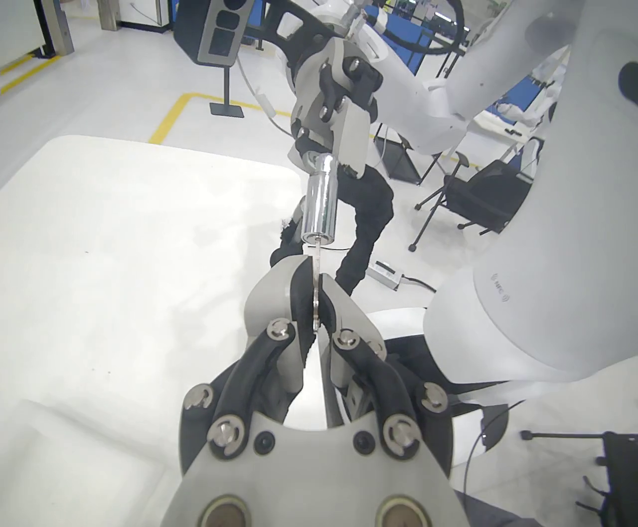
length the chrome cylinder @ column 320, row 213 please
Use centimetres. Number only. 5.2
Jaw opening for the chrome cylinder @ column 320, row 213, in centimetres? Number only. 1.7
